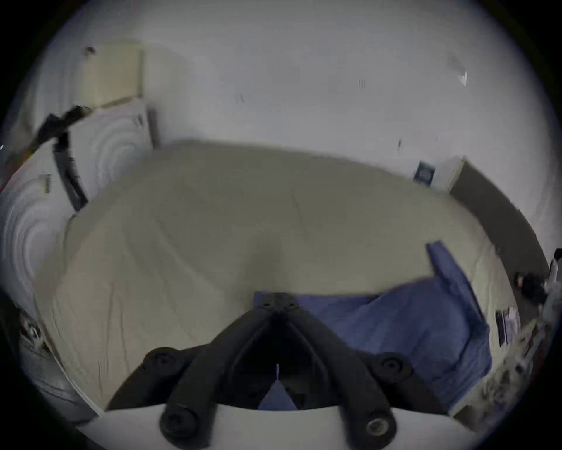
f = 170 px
depth of the surface at (159, 224)
In millimeters, please. Tell me briefly.
Answer: I'd estimate 320 mm.
How much extra depth does the surface at (396, 192) have over the surface at (321, 214) (millimeters)? Tell me briefly.
Answer: It's 158 mm deeper.
Looking at this photo, what's the depth of the surface at (273, 245) (millimeters)? Tell me briefly.
Answer: About 314 mm from the camera.
Next, the distance between the surface at (220, 252) and the surface at (396, 192). In millimeters, please. Tell me briefly.
Answer: Approximately 654 mm.
The surface at (220, 252) — depth (millimeters)? Tell me briefly.
Answer: Roughly 290 mm.
What is the depth value of the surface at (332, 314) (millimeters)? Tell me briefly.
Answer: Around 225 mm.
What depth would a depth sensor at the camera report for the surface at (339, 197) (millimeters)? Tell me briefly.
Answer: The depth is 464 mm.
What is the distance between the surface at (159, 224) and the surface at (321, 214), measured point to point (millimeters)? Tell me briefly.
Answer: About 389 mm, straight-line.
